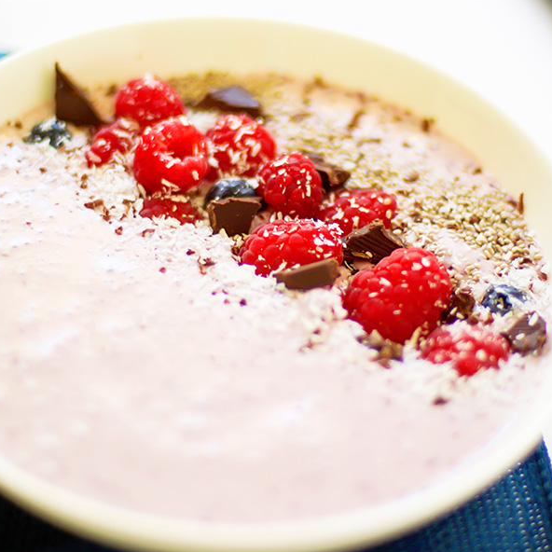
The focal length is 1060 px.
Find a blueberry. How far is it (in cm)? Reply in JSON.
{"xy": [230, 190], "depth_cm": 24.1}
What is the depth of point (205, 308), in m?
0.214
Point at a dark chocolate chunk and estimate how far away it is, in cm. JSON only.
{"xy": [231, 101], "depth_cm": 26.4}
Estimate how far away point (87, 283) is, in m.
0.217
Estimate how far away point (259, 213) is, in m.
0.243
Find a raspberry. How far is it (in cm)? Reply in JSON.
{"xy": [399, 295], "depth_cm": 21.5}
